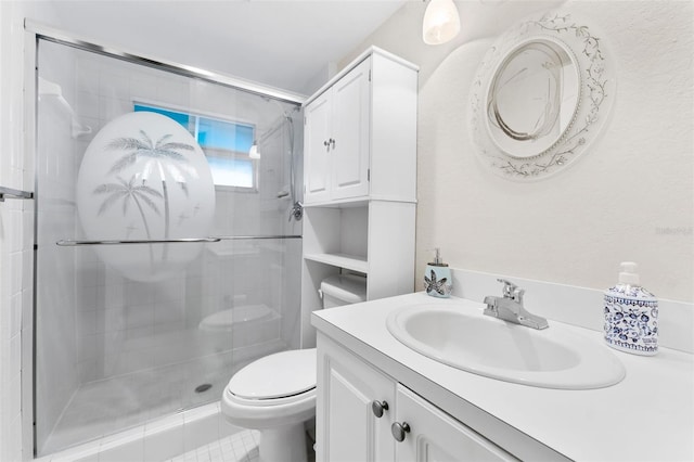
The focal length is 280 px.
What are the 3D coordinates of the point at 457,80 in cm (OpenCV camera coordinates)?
(47, -64, 119)

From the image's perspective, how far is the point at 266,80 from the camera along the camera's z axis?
229cm

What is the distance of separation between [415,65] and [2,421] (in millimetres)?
2216

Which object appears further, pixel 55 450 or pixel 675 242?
pixel 55 450

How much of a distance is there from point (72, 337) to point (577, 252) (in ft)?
8.07

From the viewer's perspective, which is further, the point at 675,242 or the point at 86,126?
the point at 86,126

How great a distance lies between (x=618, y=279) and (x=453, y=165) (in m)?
0.67

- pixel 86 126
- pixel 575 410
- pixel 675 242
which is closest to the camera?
pixel 575 410

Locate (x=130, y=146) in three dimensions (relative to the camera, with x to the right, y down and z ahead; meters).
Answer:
(-1.13, -0.44, 1.46)

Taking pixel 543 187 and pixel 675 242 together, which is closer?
pixel 675 242

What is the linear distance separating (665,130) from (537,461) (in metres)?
0.85

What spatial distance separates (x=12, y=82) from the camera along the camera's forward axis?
42.4 inches

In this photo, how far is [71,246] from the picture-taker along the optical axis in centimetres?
145

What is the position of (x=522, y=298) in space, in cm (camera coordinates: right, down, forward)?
(54, 21, 86)

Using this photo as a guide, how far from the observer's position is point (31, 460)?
1194 mm

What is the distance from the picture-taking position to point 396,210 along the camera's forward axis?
1.31 metres

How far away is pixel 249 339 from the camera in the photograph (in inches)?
77.3

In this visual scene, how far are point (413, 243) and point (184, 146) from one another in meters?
1.39

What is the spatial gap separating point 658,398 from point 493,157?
0.80 m

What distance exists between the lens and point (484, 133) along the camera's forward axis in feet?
3.55

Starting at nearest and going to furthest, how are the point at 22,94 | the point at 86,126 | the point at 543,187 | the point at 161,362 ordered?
the point at 543,187 < the point at 22,94 < the point at 86,126 < the point at 161,362

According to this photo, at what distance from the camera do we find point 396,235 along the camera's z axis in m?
1.31

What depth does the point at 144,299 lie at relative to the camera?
5.83 feet
